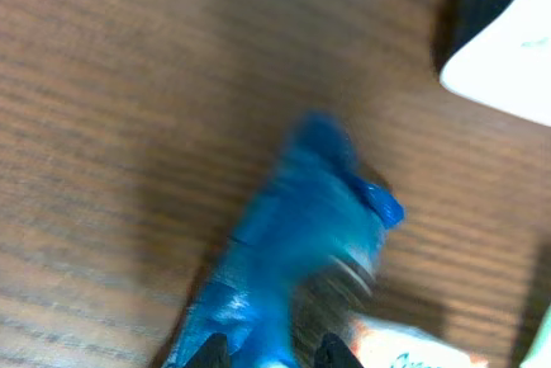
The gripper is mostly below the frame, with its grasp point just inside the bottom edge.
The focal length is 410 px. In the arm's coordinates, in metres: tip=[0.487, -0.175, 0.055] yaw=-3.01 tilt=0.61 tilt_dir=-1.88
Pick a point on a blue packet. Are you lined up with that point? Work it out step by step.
Blue packet: at (319, 217)
Going straight down, the gripper lands at: (236, 329)
Error right in the image ≈ 0.027 m
Error up in the image ≈ 0.035 m
Image right, in the arm's axes = (cos(yaw), sin(yaw)) = (cos(-3.01), sin(-3.01)) = (-0.991, -0.131)
Image up, in the arm's axes = (-sin(yaw), cos(yaw)) = (0.131, -0.991)
Move = error right × image right + error up × image up = 0.027 × (-0.991, -0.131) + 0.035 × (0.131, -0.991) = (-0.022, -0.038) m
New position = tip + move = (0.487, -0.175) + (-0.022, -0.038) = (0.465, -0.213) m
Length of the move = √((-0.022)² + (-0.038)²) = 0.044 m
Lined up (within 0.02 m)? 0.044 ≥ 0.02, so no
